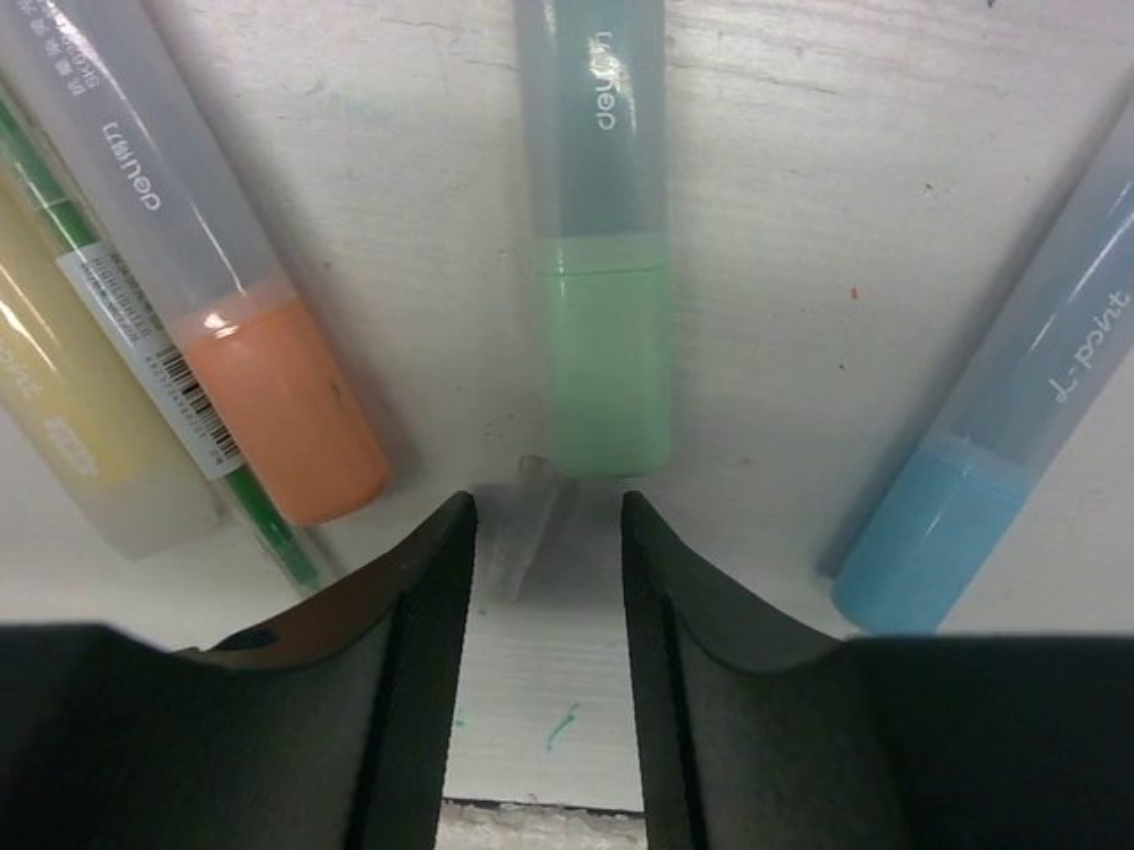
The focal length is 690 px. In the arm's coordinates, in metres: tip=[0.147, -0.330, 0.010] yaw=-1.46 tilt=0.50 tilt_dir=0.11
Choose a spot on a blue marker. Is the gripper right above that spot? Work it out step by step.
Blue marker: pixel (1060, 337)
Going straight down, the gripper lands at: (540, 531)
Gap right in the image ≈ 0.094 m
Gap up in the image ≈ 0.048 m
Image right, in the arm's axes = (cos(yaw), sin(yaw)) = (cos(-1.46), sin(-1.46)) = (0.111, -0.994)
Image up, in the arm's axes = (-sin(yaw), cos(yaw)) = (0.994, 0.111)
Move = gap right * image right + gap up * image up = 0.094 * (0.111, -0.994) + 0.048 * (0.994, 0.111) = (0.058, -0.088) m
New position = tip + move = (0.147, -0.330) + (0.058, -0.088) = (0.205, -0.418) m
Distance to move = sqrt(0.058^2 + (-0.088)^2) = 0.105 m
Lined up (within 0.02 m)? 0.105 >= 0.02, so no
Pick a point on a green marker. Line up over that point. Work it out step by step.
Green marker: pixel (592, 54)
Going straight down, the gripper lands at: (540, 531)
Gap right in the image ≈ 0.009 m
Gap up in the image ≈ 0.092 m
Image right, in the arm's axes = (cos(yaw), sin(yaw)) = (cos(-1.46), sin(-1.46)) = (0.111, -0.994)
Image up, in the arm's axes = (-sin(yaw), cos(yaw)) = (0.994, 0.111)
Move = gap right * image right + gap up * image up = 0.009 * (0.111, -0.994) + 0.092 * (0.994, 0.111) = (0.092, 0.001) m
New position = tip + move = (0.147, -0.330) + (0.092, 0.001) = (0.239, -0.329) m
Distance to move = sqrt(0.092^2 + 0.001^2) = 0.092 m
Lined up before moving (within 0.02 m)? 0.092 >= 0.02, so no
